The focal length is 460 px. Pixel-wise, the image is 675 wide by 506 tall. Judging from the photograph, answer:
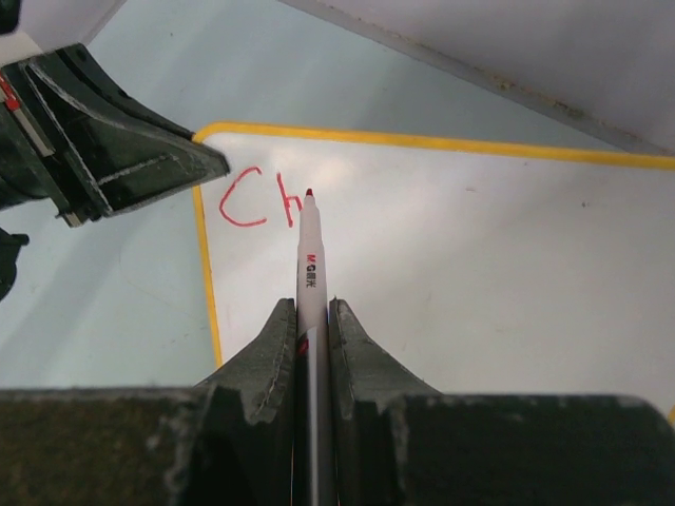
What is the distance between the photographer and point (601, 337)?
1.033ft

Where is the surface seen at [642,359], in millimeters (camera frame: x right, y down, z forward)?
(209, 74, 318)

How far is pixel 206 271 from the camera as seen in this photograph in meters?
0.337

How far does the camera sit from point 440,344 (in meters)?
0.338

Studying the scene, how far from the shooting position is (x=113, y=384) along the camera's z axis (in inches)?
17.97

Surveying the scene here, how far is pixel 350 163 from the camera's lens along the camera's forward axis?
28.2cm

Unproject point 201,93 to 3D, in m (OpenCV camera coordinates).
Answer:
(-0.171, -0.201, 0.563)

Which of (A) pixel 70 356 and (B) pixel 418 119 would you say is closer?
(A) pixel 70 356

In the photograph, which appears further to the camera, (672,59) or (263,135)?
(672,59)

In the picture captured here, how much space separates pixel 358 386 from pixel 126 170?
0.260 metres

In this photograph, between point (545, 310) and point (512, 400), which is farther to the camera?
point (545, 310)

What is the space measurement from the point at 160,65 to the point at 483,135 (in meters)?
0.415

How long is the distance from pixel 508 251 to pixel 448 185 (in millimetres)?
60

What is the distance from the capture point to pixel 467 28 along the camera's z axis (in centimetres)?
50.9

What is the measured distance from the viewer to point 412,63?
1.828 feet

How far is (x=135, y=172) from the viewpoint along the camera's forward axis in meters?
0.287

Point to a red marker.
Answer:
(309,258)

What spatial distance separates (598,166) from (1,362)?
0.577 metres
